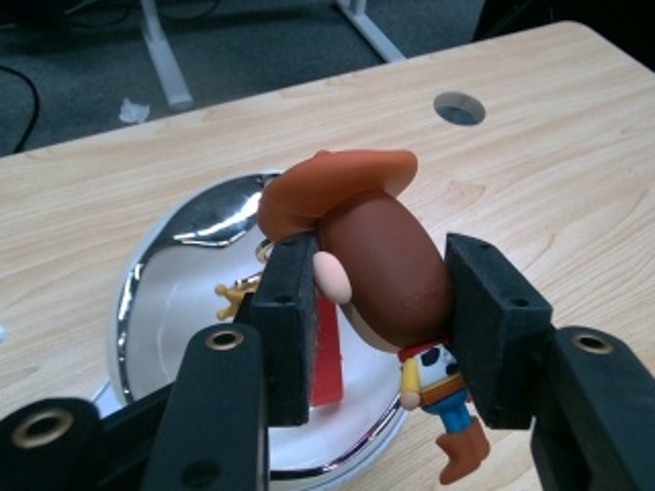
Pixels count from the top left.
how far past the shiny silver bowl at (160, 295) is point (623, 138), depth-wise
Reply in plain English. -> Compared with the shiny silver bowl at (160, 295), point (623, 138) is farther from the lens by 24.4 centimetres.
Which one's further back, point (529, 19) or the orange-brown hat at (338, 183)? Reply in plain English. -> Of point (529, 19) and the orange-brown hat at (338, 183), the one farther from the camera is point (529, 19).
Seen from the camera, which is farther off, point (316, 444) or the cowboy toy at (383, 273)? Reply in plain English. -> Of point (316, 444) and the cowboy toy at (383, 273), the more distant from the viewpoint is point (316, 444).
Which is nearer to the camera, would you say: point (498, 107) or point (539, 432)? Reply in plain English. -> Between point (539, 432) and point (498, 107), the nearer to the camera turns out to be point (539, 432).
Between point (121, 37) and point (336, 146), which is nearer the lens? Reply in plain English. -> Of the two, point (336, 146) and point (121, 37), the one nearest the camera is point (336, 146).
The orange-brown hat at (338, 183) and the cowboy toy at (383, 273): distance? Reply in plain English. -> A straight line from the orange-brown hat at (338, 183) to the cowboy toy at (383, 273) would be 2.3 centimetres long.
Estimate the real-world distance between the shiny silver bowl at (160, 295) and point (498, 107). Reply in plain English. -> A string stretched from the shiny silver bowl at (160, 295) to point (498, 107) would measure 37.1 centimetres.
